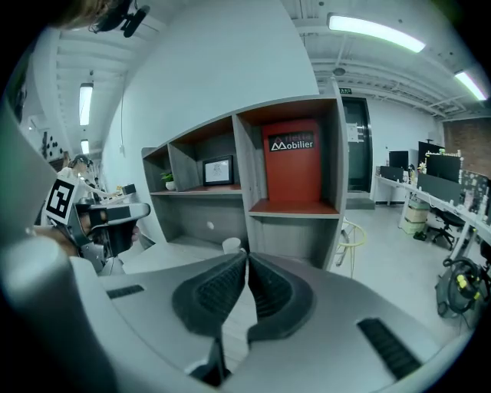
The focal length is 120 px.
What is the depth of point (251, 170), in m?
0.360
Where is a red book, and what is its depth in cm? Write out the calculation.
Location: (291, 163)
Endpoints: (264, 163), (320, 160)
Apparent size = sqrt((320 - 264)^2 + (163 - 160)^2) = 56 px
Real size ≈ 16.9 cm
Depth = focal length * real size / apparent size = 120 * 16.9 / 56 = 36.2 cm
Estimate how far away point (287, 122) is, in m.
0.305
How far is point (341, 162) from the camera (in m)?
0.221
